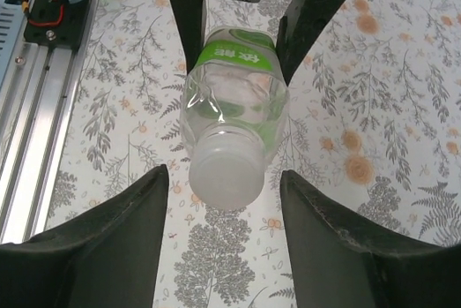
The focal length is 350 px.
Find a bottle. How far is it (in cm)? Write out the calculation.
Pixel: (235, 89)
Edge pixels: (181, 109), (283, 128)
Size in pixels = √((283 − 181)² + (128 − 109)²) = 104 px
Actual size ≈ 5.6 cm
Depth = focal length × actual size / size in pixels = 350 × 5.6 / 104 = 18.8 cm
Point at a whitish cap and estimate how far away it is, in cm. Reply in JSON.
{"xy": [225, 174], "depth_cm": 14.2}
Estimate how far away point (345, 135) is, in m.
0.486
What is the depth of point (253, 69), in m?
0.185
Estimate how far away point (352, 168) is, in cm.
46.8
